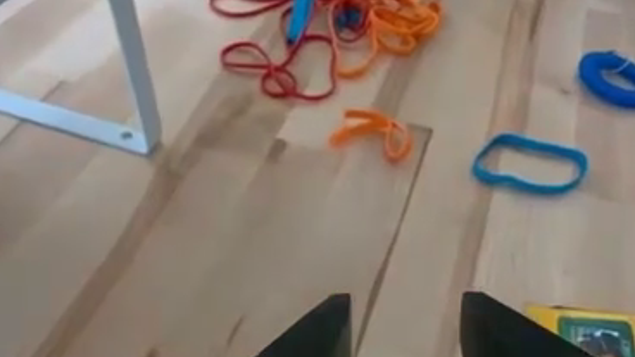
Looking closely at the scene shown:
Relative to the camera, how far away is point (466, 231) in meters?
0.293

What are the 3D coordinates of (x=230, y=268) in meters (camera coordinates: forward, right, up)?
(0.276, -0.042, -0.044)

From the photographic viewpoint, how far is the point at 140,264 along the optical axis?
0.277 metres

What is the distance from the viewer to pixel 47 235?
0.944ft

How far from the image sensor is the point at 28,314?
25.8 cm

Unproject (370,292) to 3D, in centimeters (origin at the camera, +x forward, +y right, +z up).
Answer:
(26.7, 2.6, -5.5)

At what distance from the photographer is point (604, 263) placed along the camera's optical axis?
28.1cm

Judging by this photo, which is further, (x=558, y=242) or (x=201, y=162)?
(x=201, y=162)

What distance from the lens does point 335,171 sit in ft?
1.053

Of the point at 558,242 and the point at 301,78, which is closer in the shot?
the point at 558,242

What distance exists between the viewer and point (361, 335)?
0.827ft

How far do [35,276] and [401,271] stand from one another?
6.90 inches

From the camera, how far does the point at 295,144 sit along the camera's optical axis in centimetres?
33.6

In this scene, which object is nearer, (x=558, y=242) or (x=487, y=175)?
(x=558, y=242)

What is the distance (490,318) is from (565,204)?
0.246 m

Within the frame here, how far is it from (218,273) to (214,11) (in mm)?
232

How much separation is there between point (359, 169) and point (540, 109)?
137mm
